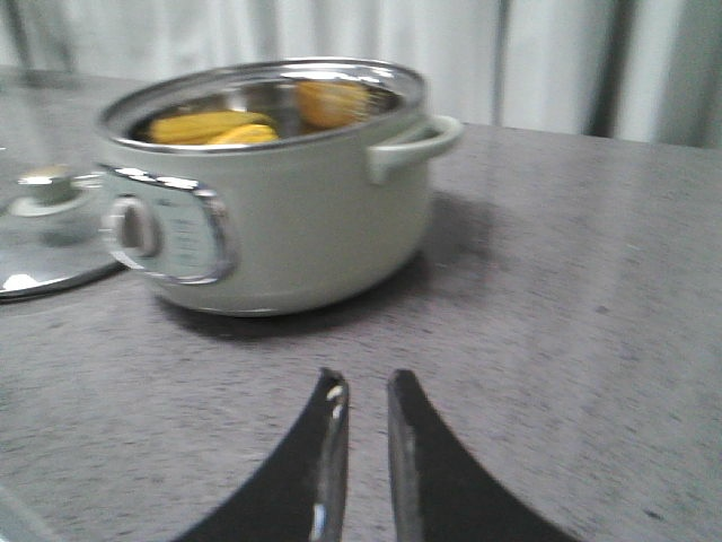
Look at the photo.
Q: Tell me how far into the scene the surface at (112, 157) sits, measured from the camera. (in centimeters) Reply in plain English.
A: The range from the camera to the surface at (112, 157) is 35.1 cm.
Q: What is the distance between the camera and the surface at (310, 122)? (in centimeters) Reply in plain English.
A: In this image, the depth of the surface at (310, 122) is roughly 48.6 cm.
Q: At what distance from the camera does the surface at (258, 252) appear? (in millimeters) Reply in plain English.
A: Along the camera's viewing axis, the surface at (258, 252) is 342 mm out.
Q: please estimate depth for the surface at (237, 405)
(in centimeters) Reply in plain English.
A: The estimated depth of the surface at (237, 405) from the camera is 32.6 cm.
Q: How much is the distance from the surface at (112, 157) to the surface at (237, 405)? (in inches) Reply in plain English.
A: The surface at (237, 405) lies at a distance from the surface at (112, 157) of about 6.9 in.
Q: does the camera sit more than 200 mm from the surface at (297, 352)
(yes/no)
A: yes
